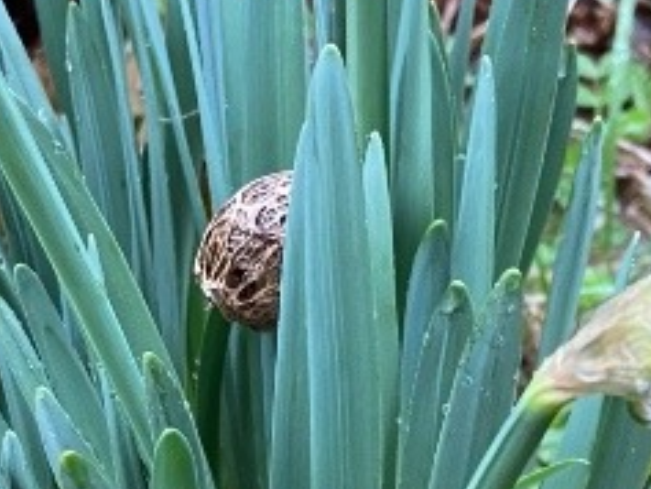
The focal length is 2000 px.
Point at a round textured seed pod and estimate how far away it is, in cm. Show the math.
Location: (248, 251)
Edges: (232, 320), (265, 174)
Size in the image = sqrt((265 - 232)**2 + (320 - 174)**2) = 150 px
Physical size ~ 2.3 cm
Distance = focal length * physical size / size in the image = 2000 * 2.3 / 150 = 30.7 cm
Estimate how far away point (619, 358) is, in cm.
23.6
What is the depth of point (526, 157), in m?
0.35
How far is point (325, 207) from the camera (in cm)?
27.7
